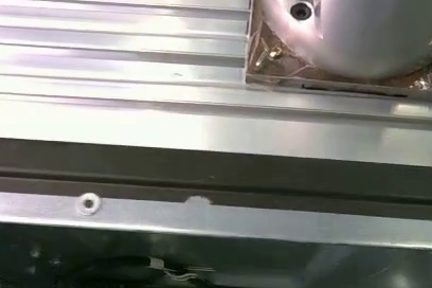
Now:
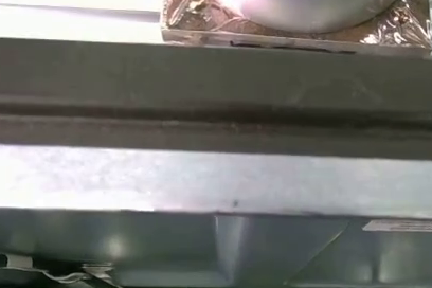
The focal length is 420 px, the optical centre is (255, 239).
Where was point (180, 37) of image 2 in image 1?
[261, 81]
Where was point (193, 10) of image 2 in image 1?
[272, 58]
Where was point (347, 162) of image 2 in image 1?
out of view
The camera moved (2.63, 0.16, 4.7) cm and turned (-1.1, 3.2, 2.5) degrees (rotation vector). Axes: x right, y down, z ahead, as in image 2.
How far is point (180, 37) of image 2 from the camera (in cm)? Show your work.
Match in image 1: (261, 81)
Lens distortion: small
With the camera's turn undone = (261, 81) rotated by (1.1, -3.2, -2.5) degrees = (230, 72)
Shift in x = 230 - 180 = 50 px
Pixels from centre = 230 - 255 = -25 px
Depth = (focal length × move right - pixels from centre × move ahead) / shift = (420 × 2.63 - (-25) × 4.7) / 50 = (1104.6 - (-117.5)) / 50 = 1222.1 / 50 = 24.4 cm
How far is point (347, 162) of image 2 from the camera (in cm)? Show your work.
Match in image 1: out of view, so can't triangulate
Depth by eye ≈ 4.5 cm
